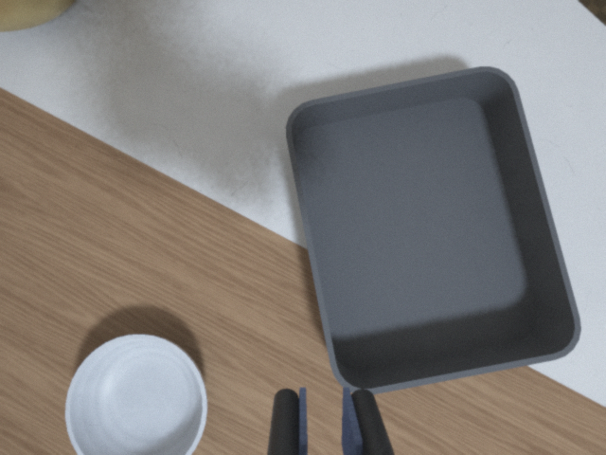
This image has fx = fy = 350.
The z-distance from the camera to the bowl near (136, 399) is 257 mm.
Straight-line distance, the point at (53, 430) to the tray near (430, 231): 315 mm.
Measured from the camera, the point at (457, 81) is 245 mm away.
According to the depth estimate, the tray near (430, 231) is 264 mm from the camera.
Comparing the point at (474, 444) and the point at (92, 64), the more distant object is the point at (92, 64).
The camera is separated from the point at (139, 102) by 284 mm.
